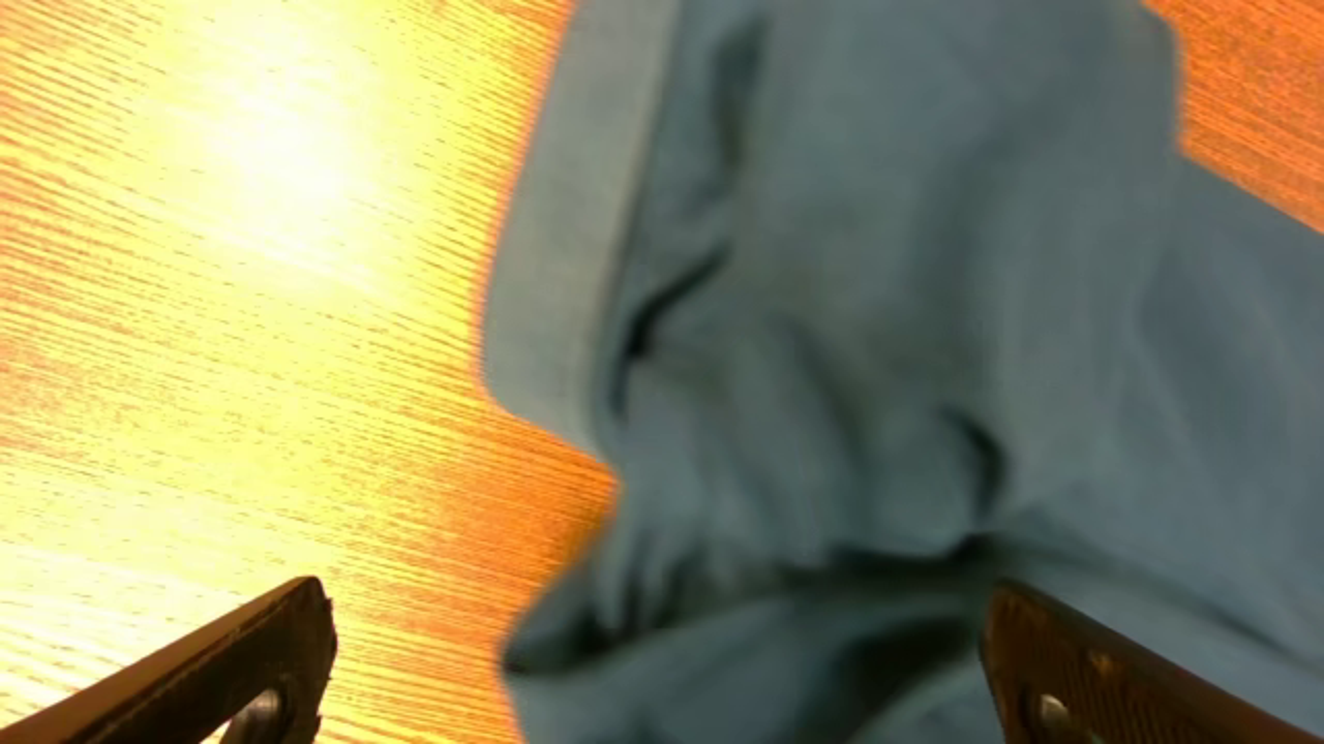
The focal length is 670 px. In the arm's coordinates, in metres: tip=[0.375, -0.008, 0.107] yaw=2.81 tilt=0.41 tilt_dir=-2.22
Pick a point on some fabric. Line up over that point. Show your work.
Fabric: pixel (958, 373)
Where the gripper would land: (611, 455)
Error right in the picture ≈ 0.114 m
Error up in the picture ≈ 0.025 m
Picture right, in the arm's axes = (cos(yaw), sin(yaw)) = (cos(2.81), sin(2.81)) = (-0.946, 0.326)
Picture up, in the arm's axes = (-sin(yaw), cos(yaw)) = (-0.326, -0.946)
Move = error right × picture right + error up × picture up = 0.114 × (-0.946, 0.326) + 0.025 × (-0.326, -0.946) = (-0.116, 0.014) m
Target = tip + move = (0.375, -0.008) + (-0.116, 0.014) = (0.259, 0.006) m
Distance to move = √((-0.116)² + 0.014²) = 0.117 m
Lined up before moving (within 0.02 m)? 0.117 ≥ 0.02, so no
